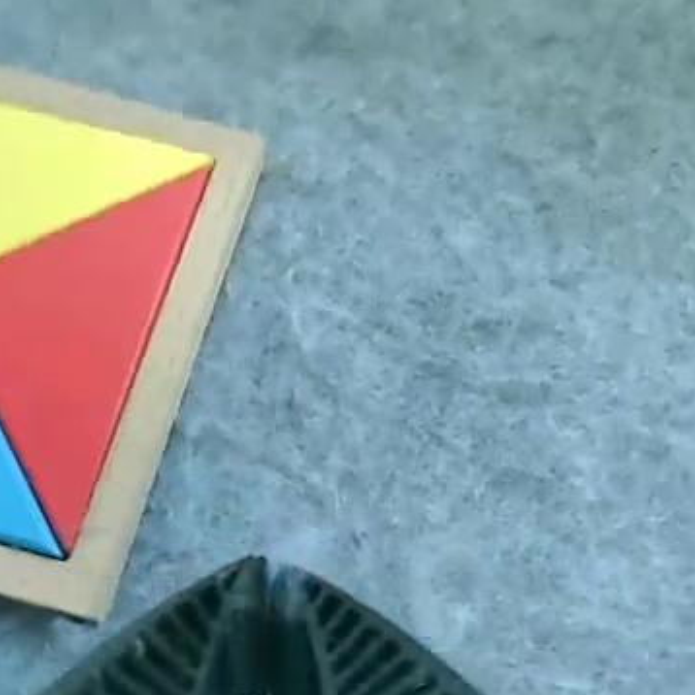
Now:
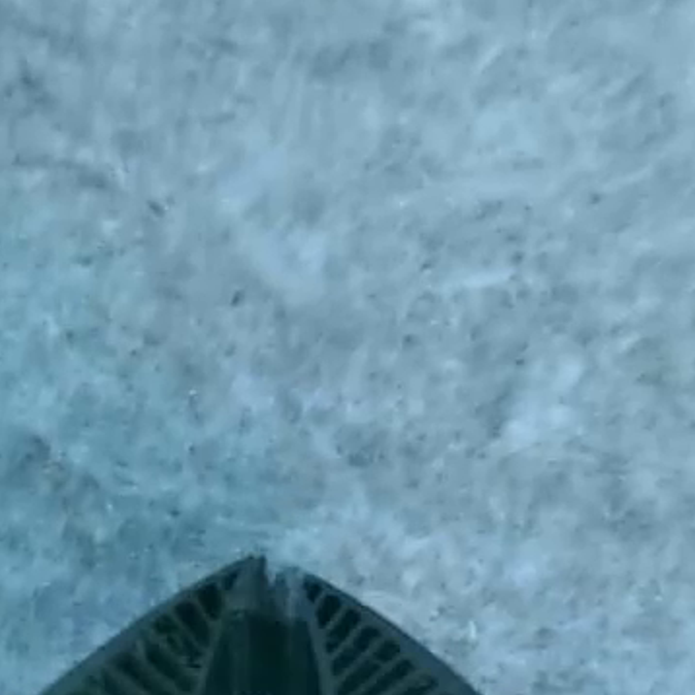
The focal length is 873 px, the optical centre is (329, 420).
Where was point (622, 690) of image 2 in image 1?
out of view
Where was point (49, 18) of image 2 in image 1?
[320, 367]
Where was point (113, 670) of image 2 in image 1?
on the gripper
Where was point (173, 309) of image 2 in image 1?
hidden
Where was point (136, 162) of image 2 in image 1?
[347, 495]
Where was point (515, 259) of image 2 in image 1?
[595, 677]
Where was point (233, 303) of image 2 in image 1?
hidden
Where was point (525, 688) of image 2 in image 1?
out of view
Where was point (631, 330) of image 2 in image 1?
out of view
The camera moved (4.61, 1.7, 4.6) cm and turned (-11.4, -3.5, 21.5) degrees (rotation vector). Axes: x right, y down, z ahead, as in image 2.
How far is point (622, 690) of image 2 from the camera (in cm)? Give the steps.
In image 1: out of view, so can't triangulate
Depth by eye ≈ 12.9 cm
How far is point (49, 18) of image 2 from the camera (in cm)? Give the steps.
In image 1: (320, 367)
Lens distortion: small
With the camera's turn undone = (320, 367) rotated by (11.4, 3.5, -21.5) degrees = (320, 189)
Parallax in x = 320 - 49 = 271 px
Pixels from centre = 320 - 329 = -9 px
Depth = (focal length × move right - pixels from centre × move ahead) / parallax = (873 × 4.61 - (-9) × 4.6) / 271 = (4024.53 - (-41.4)) / 271 = 4065.93 / 271 = 15.0 cm
